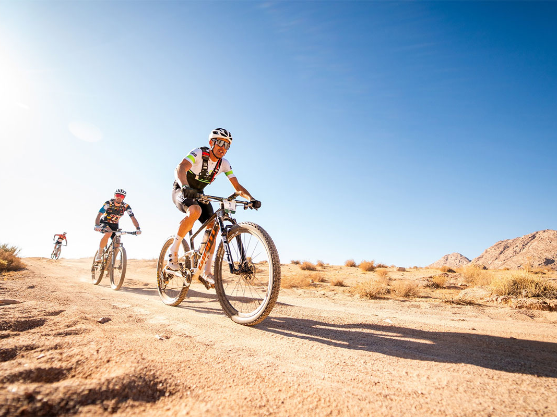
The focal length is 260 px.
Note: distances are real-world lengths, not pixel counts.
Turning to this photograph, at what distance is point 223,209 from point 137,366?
2872 millimetres

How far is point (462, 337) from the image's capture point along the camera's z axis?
2.93m

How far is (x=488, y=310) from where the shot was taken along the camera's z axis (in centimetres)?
526

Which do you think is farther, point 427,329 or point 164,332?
point 427,329

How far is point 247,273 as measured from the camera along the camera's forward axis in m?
3.83

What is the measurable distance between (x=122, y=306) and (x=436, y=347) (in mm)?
4087

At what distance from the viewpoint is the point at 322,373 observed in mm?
1787

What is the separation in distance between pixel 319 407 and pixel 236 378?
1.76 ft

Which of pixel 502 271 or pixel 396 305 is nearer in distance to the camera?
pixel 396 305

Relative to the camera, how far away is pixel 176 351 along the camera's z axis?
196cm

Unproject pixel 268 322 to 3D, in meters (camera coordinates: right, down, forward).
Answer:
(-0.15, 1.55, 3.59)

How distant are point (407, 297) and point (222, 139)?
21.9ft

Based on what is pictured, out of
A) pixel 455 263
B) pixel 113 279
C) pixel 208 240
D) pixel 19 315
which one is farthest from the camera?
pixel 455 263

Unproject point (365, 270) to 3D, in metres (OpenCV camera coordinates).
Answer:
(5.87, 4.20, 17.96)

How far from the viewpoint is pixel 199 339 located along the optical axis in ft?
8.01

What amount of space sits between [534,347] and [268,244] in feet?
9.45

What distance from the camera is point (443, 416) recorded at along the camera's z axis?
133 centimetres

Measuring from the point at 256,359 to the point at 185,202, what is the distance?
10.8ft

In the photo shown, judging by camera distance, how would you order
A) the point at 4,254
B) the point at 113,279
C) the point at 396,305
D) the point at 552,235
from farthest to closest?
the point at 552,235, the point at 4,254, the point at 113,279, the point at 396,305

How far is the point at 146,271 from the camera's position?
1600cm

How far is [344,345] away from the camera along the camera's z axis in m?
2.58

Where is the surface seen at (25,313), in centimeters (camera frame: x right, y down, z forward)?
(-255, 105, 263)

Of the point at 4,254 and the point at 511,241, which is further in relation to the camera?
the point at 511,241
